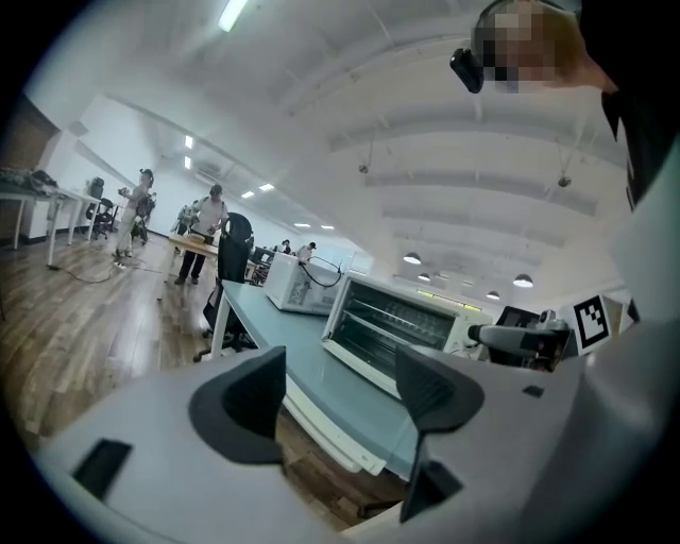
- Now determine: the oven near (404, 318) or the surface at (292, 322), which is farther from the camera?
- the surface at (292, 322)
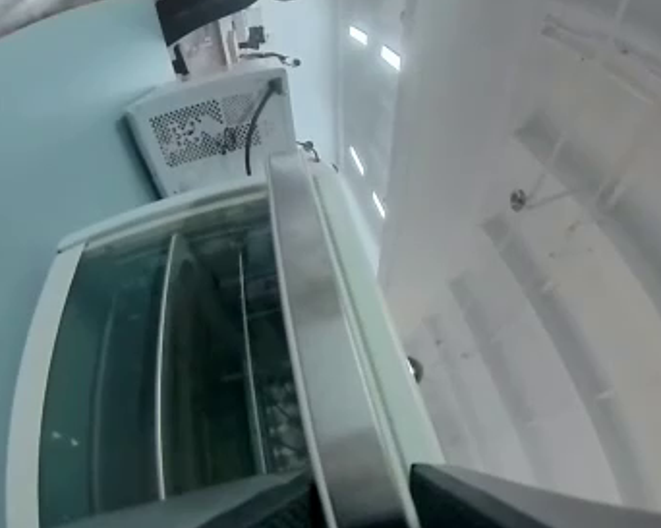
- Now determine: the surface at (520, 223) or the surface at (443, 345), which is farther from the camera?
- the surface at (443, 345)
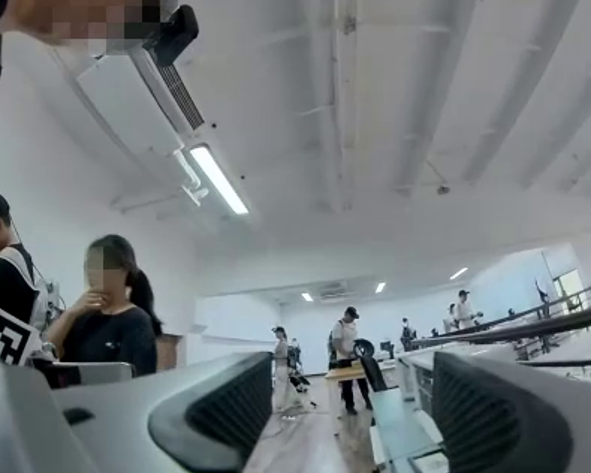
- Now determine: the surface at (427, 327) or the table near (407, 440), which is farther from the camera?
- the surface at (427, 327)
